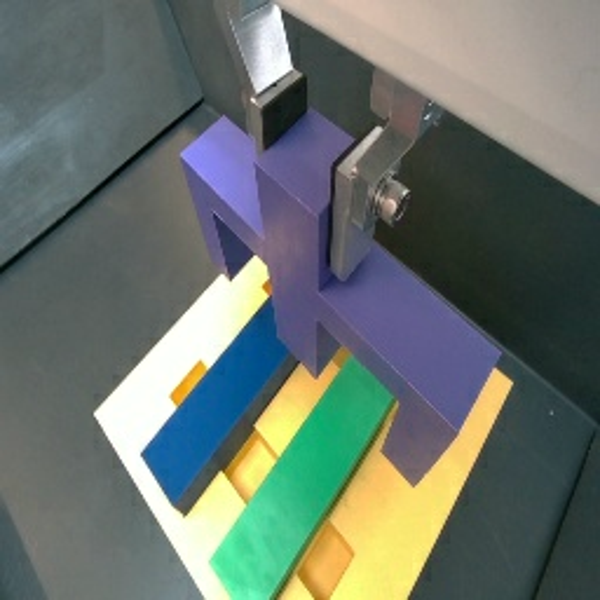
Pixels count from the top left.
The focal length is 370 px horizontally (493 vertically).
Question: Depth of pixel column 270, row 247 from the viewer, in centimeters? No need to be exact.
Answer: I'd estimate 16 cm.

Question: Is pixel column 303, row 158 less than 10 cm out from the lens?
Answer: no

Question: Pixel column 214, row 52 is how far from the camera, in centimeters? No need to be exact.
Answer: 45 cm from the camera.

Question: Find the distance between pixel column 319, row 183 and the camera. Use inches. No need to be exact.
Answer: Estimated at 5 in.

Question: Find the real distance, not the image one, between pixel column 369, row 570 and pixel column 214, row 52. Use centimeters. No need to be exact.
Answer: Close to 45 cm.

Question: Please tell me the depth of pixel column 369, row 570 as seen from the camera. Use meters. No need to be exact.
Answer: Close to 0.23 m.

